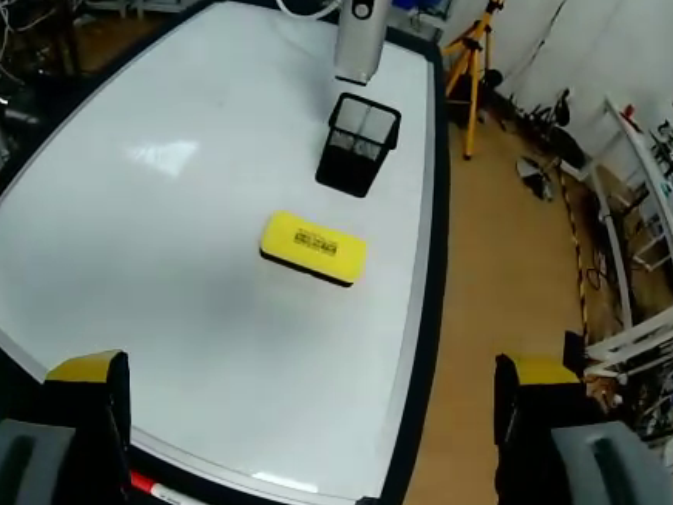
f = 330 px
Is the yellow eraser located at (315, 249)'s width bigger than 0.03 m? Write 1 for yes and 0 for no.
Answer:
1
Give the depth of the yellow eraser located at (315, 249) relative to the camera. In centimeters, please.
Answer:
34.0
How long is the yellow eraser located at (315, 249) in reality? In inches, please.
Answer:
4.4
